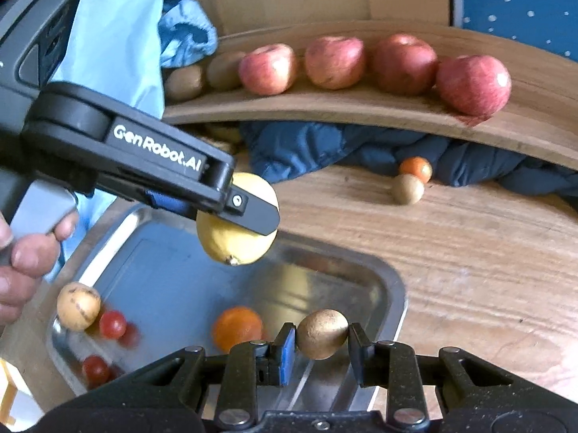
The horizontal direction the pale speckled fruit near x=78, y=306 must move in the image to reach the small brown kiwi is right.
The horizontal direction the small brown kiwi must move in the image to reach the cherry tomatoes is left.
